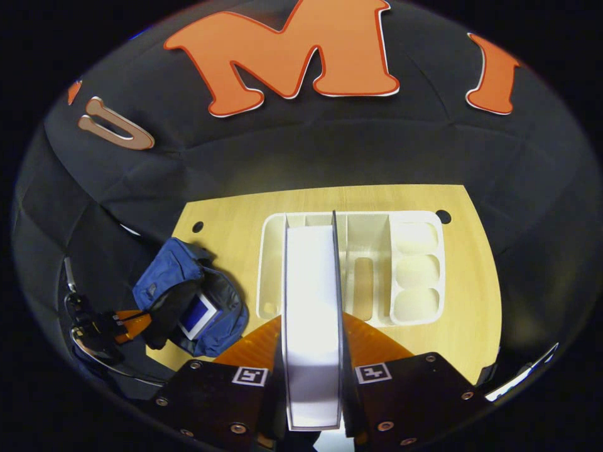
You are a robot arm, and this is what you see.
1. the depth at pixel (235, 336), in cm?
40.5
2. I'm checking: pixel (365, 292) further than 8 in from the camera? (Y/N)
Y
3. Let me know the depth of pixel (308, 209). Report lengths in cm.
62.7
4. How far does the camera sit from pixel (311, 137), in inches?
16.6
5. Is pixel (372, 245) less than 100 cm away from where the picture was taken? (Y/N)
Y
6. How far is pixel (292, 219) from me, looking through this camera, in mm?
414
